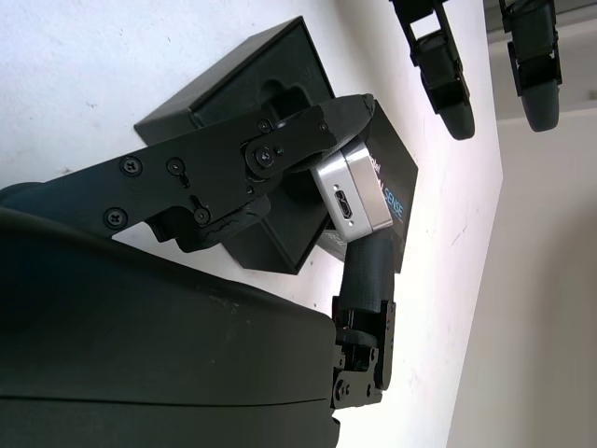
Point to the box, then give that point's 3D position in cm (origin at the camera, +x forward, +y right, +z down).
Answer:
[244,97], at (13.3, -2.2, -4.6)

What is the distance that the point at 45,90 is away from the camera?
11.4 centimetres

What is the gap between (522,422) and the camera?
20.01 inches

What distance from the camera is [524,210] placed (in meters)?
0.681

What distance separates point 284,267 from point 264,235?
18 mm

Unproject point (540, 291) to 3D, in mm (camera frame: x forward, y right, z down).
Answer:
(596, 384, 110)

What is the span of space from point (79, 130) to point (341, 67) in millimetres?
190

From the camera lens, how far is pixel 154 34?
144 millimetres

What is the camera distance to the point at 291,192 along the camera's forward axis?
15.2cm

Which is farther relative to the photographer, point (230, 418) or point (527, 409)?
point (527, 409)

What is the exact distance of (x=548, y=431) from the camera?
0.493 meters

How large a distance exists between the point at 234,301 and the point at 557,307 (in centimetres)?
66.1

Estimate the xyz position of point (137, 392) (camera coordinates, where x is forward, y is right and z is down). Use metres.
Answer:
(0.055, -0.025, 0.025)

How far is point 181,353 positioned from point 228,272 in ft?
0.378

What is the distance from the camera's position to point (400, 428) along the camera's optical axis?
1.141 ft

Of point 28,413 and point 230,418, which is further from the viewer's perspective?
point 230,418

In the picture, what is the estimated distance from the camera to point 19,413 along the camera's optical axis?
4.4 centimetres

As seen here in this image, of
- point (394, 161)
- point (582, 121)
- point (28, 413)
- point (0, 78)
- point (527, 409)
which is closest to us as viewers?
point (28, 413)
